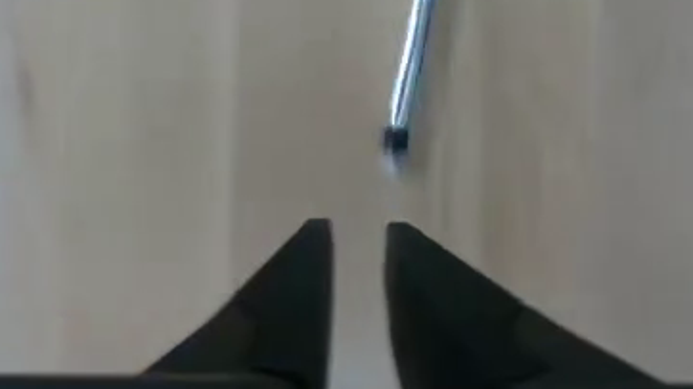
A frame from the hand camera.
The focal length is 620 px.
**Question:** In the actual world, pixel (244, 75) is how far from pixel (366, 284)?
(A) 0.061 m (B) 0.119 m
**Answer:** (A)

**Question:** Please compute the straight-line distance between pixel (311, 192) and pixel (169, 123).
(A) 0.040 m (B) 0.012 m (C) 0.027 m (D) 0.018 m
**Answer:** (A)

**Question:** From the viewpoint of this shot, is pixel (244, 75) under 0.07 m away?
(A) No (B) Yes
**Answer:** (A)

